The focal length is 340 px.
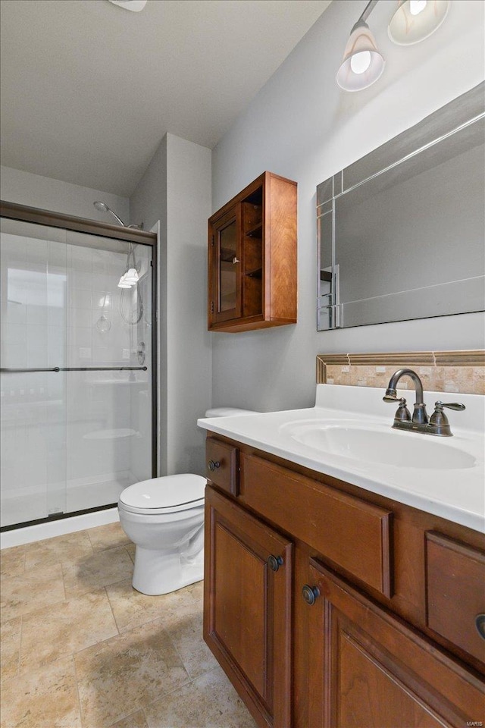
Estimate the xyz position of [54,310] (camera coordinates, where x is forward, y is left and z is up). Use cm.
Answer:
(225, 124, 35)

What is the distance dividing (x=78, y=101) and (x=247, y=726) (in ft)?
9.67

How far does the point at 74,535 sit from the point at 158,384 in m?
1.07

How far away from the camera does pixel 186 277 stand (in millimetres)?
2336

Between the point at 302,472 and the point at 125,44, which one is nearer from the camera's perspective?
the point at 302,472

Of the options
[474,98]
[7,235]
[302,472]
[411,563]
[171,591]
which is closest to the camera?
[411,563]

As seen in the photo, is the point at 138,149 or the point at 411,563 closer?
the point at 411,563

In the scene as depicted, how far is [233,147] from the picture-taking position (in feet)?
7.07

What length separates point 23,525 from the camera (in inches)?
81.7

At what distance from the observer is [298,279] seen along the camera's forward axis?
5.15 feet

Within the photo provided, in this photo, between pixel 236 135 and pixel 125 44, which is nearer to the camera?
pixel 125 44

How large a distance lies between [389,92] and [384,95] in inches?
0.7

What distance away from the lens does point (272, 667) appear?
31.4 inches

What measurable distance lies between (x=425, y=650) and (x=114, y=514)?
223 centimetres

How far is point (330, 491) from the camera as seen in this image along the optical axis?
2.05ft

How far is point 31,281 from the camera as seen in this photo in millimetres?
2205

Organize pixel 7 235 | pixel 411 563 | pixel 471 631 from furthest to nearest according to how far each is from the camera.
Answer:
pixel 7 235
pixel 411 563
pixel 471 631

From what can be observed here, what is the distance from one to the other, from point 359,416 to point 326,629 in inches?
26.3

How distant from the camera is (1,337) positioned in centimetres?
214

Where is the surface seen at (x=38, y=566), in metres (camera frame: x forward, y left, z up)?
(1.79, 1.07, -1.06)

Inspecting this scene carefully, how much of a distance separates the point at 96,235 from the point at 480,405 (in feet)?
7.77

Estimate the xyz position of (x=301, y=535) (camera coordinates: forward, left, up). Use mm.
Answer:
(695, -120, -349)

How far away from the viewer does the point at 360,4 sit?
4.22 feet
